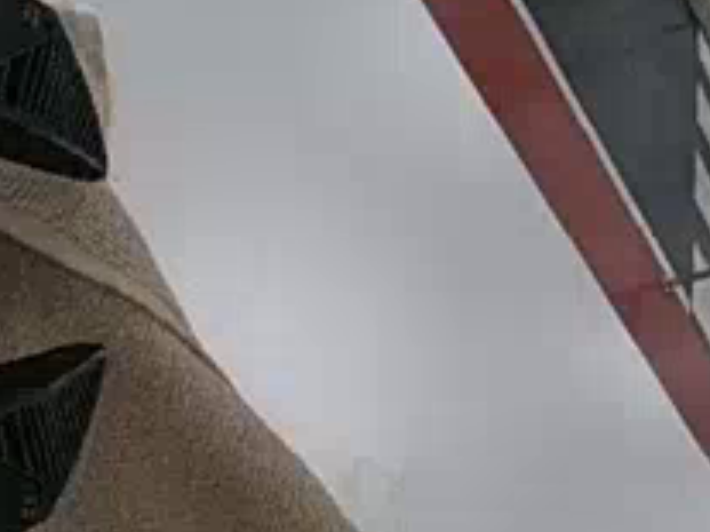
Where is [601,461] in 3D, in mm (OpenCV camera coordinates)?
(176, 139, 526)

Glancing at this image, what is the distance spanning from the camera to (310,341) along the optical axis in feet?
1.099

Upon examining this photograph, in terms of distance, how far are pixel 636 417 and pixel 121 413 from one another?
47.3 cm

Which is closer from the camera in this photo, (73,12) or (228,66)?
(73,12)

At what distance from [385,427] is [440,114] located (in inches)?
8.60

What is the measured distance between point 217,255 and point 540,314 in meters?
0.279

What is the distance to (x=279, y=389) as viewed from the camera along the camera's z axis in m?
0.313

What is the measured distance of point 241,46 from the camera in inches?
13.91

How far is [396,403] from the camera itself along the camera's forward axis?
1.213 ft

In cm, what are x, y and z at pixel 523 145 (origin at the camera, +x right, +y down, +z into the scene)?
(59.3, -42.3, 260.6)

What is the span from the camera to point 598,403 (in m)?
0.545

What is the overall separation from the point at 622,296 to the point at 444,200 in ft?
8.844

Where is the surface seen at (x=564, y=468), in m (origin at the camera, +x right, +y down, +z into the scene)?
(0.136, 0.131, 0.480)

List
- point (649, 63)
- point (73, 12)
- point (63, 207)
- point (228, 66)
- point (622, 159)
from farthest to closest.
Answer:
point (649, 63) → point (622, 159) → point (228, 66) → point (73, 12) → point (63, 207)

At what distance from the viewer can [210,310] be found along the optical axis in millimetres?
297

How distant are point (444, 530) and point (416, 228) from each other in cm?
16.3

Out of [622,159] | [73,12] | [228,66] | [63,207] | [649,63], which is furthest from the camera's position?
[649,63]

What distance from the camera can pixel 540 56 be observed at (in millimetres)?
2999

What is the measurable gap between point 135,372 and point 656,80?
185.51 inches

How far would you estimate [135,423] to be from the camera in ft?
0.781

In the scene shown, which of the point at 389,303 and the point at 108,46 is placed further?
the point at 389,303

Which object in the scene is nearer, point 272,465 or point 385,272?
point 272,465

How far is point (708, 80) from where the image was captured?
18.529ft
